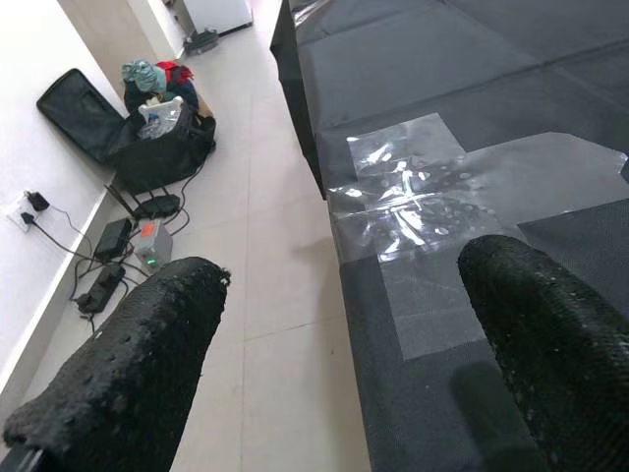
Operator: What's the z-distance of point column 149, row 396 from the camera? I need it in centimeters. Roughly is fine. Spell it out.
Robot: six centimetres
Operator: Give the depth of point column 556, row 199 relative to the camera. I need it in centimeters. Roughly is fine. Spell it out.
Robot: eighteen centimetres
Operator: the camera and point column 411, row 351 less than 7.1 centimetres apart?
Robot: no
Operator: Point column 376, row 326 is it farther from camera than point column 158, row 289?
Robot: yes
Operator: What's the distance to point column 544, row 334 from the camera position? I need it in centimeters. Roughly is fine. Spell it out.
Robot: seven centimetres
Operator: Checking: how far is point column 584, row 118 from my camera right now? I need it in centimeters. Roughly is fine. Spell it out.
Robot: twenty-one centimetres
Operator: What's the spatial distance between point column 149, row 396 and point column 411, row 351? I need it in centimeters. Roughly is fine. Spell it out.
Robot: ten centimetres
